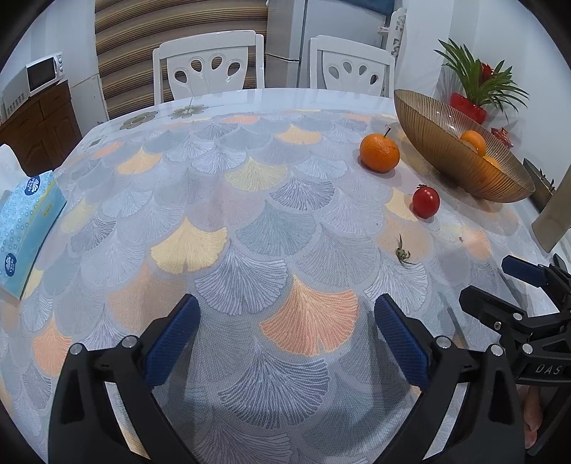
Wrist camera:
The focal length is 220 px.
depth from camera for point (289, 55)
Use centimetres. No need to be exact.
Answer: The depth of point (289, 55) is 81 cm.
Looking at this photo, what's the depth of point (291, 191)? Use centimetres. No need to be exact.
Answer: The distance between the lens and point (291, 191) is 18 cm.
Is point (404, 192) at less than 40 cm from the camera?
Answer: Yes
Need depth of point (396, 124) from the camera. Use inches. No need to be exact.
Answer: The z-distance from the camera to point (396, 124) is 13 in.
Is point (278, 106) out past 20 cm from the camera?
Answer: Yes
